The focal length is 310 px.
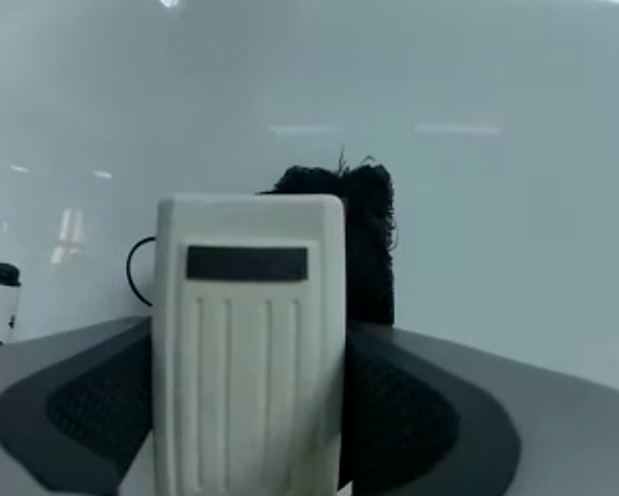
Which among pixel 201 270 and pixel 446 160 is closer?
pixel 201 270

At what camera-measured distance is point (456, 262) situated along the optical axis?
117 mm

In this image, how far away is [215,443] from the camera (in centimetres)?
7.9

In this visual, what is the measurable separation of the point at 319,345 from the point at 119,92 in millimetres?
159

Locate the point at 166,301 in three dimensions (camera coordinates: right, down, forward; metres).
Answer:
(-0.037, 0.015, 0.078)

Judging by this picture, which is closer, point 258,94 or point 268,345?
point 268,345

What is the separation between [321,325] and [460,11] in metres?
0.160

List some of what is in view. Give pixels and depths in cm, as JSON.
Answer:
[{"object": "eraser", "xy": [250, 368], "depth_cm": 7.9}]

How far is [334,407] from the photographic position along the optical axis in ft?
0.273

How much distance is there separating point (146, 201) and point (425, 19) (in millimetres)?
162

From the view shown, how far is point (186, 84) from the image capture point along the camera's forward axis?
129 mm

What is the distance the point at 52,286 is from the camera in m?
0.131

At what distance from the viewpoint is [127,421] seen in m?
0.069

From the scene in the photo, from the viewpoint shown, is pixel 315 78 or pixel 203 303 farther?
pixel 315 78

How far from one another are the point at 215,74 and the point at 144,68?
46mm

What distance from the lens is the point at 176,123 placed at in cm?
12.9

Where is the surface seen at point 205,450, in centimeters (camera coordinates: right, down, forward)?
(-2.6, 5.7, 7.8)

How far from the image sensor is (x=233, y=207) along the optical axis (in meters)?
0.081
